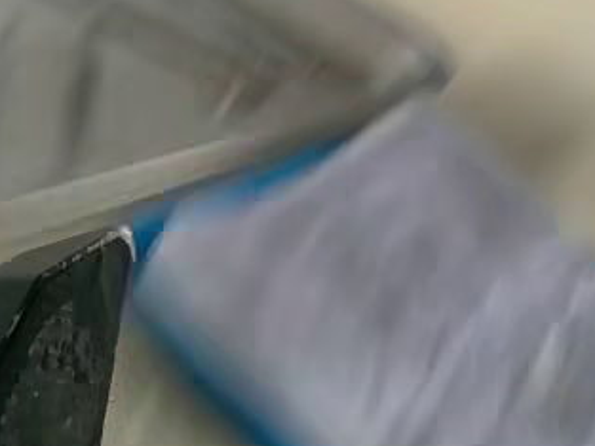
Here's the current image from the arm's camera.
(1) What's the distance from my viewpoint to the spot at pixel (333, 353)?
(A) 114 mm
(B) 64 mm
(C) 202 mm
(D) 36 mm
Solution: C
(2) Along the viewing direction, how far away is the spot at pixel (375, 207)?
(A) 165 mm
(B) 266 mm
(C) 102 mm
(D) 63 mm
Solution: B
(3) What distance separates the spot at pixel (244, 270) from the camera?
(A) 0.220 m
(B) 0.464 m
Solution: A
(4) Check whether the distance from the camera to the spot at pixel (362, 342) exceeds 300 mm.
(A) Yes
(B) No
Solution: B
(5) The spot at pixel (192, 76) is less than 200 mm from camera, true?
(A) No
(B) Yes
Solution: A
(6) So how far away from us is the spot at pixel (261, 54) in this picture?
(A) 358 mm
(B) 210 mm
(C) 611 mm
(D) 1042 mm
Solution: A
